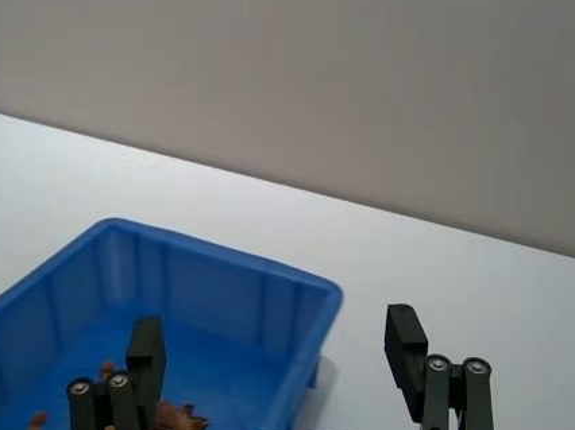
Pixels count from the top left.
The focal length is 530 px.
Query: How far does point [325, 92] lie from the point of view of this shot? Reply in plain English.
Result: The distance between the lens and point [325, 92] is 0.538 meters.
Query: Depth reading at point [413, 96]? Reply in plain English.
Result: The depth of point [413, 96] is 0.508 meters.
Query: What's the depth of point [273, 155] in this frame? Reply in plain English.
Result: The depth of point [273, 155] is 0.594 meters.
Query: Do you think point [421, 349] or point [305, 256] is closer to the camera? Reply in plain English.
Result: Of the two, point [421, 349] and point [305, 256], the one nearest the camera is point [421, 349].
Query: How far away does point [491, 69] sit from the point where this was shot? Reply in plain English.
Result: Point [491, 69] has a depth from the camera of 0.473 meters.
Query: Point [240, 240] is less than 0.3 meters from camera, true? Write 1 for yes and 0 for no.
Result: 0
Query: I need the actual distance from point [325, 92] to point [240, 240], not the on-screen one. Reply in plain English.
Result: Going straight from point [325, 92] to point [240, 240] covers 0.175 meters.
